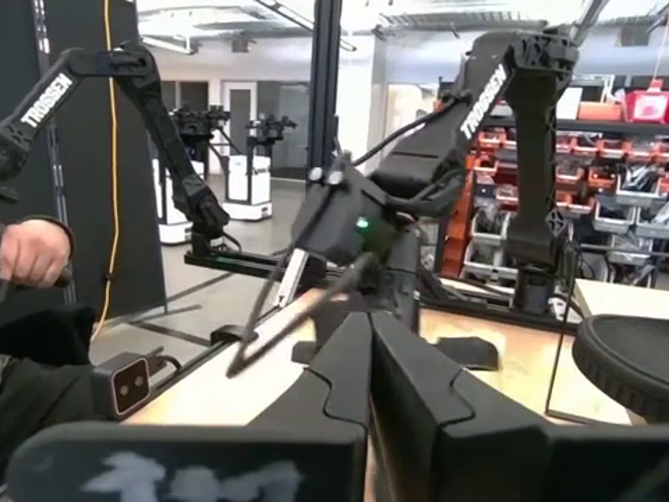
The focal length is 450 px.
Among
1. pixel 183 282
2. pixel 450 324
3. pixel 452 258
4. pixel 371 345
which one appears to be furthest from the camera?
pixel 183 282

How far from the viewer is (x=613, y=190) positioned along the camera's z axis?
1.95m

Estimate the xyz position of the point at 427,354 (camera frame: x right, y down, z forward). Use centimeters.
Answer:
(1.6, 1.8, 7.9)

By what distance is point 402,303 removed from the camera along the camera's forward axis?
1.290 feet

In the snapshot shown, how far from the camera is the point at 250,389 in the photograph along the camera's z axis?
0.48m

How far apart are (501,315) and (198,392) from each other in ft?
1.53

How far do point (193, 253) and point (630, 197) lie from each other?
1.85 m

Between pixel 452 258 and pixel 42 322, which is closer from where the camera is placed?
pixel 42 322

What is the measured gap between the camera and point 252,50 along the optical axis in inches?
186.21

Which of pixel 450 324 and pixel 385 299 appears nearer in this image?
pixel 385 299

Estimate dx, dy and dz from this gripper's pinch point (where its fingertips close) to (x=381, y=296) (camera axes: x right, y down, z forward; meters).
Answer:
(0.032, 0.020, 0.280)

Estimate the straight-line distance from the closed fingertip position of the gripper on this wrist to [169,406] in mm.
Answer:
401

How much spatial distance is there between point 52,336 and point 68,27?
74.54 inches

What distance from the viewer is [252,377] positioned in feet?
1.65

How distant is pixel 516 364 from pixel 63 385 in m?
0.69

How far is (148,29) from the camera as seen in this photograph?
15.438 ft

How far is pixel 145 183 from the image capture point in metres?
2.61

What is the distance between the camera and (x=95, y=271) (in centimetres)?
242.7

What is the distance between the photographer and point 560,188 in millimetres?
2062

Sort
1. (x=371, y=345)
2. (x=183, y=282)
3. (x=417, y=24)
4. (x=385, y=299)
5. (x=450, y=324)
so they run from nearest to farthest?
1. (x=371, y=345)
2. (x=385, y=299)
3. (x=450, y=324)
4. (x=183, y=282)
5. (x=417, y=24)

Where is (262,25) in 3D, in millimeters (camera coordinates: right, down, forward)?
(-761, -2380, 4717)

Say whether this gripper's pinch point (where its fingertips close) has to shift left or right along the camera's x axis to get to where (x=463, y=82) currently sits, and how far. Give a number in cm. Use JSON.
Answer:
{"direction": "right", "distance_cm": 12.9}

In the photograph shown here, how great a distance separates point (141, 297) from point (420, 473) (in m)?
2.87

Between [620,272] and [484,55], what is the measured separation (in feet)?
6.31

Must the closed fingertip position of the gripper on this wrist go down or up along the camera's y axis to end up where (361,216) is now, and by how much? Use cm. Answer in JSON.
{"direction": "up", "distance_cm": 4.7}

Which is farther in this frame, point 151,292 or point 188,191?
point 151,292

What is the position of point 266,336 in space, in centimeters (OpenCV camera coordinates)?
(-9.1, 11.5, 60.1)
